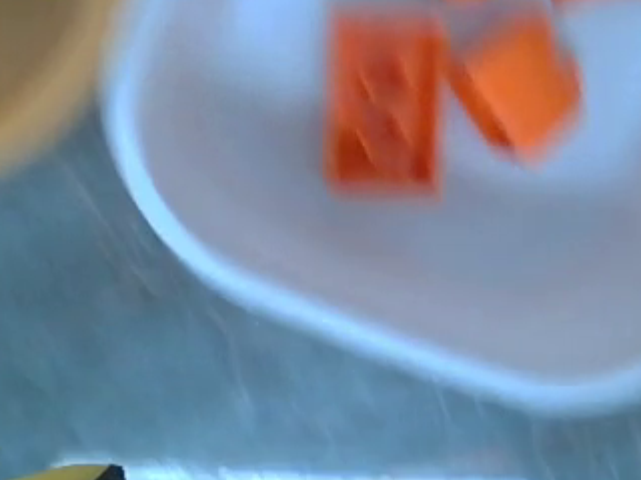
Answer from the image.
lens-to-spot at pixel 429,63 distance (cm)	21.3
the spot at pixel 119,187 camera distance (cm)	23.9
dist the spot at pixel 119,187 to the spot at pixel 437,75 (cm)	10.0
